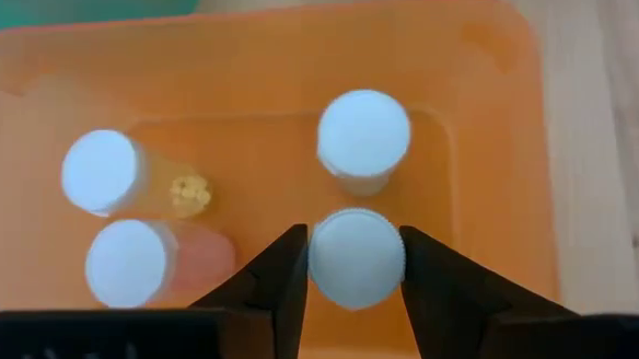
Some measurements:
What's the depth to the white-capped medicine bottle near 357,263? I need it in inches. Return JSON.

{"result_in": 3.6}

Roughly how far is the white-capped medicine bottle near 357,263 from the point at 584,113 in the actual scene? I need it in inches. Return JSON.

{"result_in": 5.4}

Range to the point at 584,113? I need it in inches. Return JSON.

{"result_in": 6.2}

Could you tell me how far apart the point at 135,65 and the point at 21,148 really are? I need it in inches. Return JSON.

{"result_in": 2.2}

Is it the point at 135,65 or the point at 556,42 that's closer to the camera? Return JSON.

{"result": "point at 135,65"}

